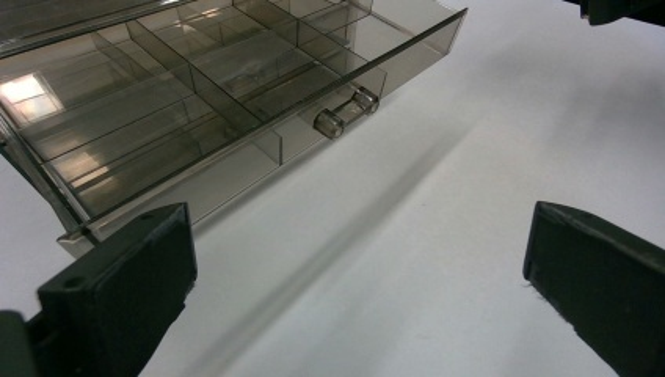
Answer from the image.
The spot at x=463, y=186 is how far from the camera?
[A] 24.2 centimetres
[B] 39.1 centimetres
[A]
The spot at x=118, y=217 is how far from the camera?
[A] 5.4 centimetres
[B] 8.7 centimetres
[B]
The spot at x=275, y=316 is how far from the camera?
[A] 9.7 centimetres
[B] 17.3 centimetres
[B]
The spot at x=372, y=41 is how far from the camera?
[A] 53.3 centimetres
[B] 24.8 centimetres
[B]
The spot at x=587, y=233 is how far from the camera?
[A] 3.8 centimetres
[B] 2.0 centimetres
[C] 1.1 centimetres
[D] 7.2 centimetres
[D]
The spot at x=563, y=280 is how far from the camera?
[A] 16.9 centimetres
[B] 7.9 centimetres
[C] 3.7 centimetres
[B]
